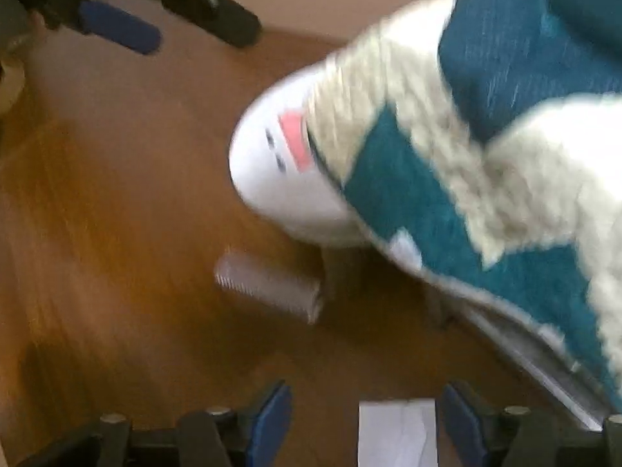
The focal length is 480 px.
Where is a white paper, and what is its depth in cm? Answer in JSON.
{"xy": [397, 454], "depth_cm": 49.6}
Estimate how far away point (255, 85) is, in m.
0.897
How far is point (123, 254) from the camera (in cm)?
72.3
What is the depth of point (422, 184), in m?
0.322
